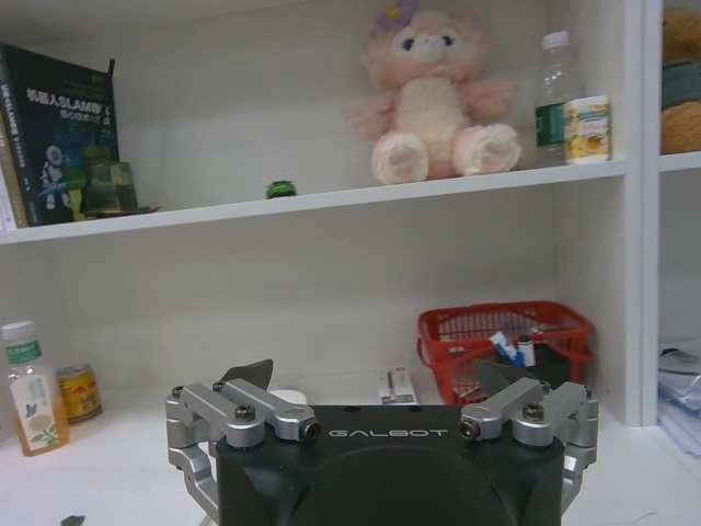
Query: Along the viewing direction, how far away is point (119,155)?
Result: Depth: 806 mm.
Query: If I drew a straight line from point (137,413) to point (1,240), how long would it be?
Result: They're about 359 mm apart.
Query: Let me know the depth of point (1,240).
Result: Approximately 596 mm.
Query: What's the distance to point (18,330) from the camera position?
Result: 647 mm, roughly.
Query: Quick check: how far is point (18,330) from point (119,155)?
Result: Approximately 353 mm.
Query: point (474,35) or point (32,313) nearer to camera
Result: Looks like point (474,35).
Query: How far away from the viewer does point (610,214) sit?
Result: 553 mm or so.
Query: What distance separates point (137,413) from the camera?
Result: Around 766 mm.
